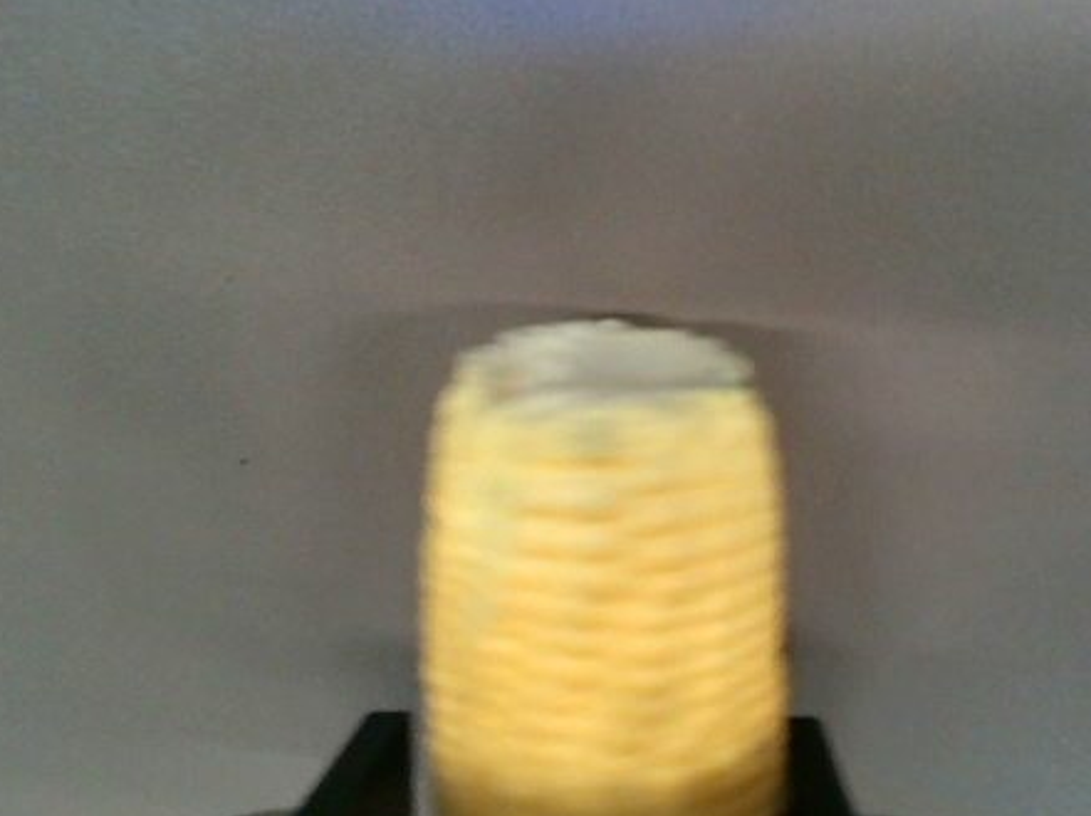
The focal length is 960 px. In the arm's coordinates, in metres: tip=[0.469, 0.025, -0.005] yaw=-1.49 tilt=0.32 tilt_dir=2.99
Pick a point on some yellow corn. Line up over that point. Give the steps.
Yellow corn: at (602, 508)
Spot straight below the gripper: (598, 762)
Gap right in the image ~ 0.007 m
Gap up in the image ~ 0.069 m
Image right, in the arm's axes = (cos(yaw), sin(yaw)) = (cos(-1.49), sin(-1.49)) = (0.081, -0.997)
Image up, in the arm's axes = (-sin(yaw), cos(yaw)) = (0.997, 0.081)
Move = gap right * image right + gap up * image up = 0.007 * (0.081, -0.997) + 0.069 * (0.997, 0.081) = (0.069, -0.001) m
New position = tip + move = (0.469, 0.025) + (0.069, -0.001) = (0.538, 0.024) m
Distance to move = sqrt(0.069**2 + (-0.001)**2) = 0.069 m
Lined up already (within 0.02 m)? 0.069 >= 0.02, so no
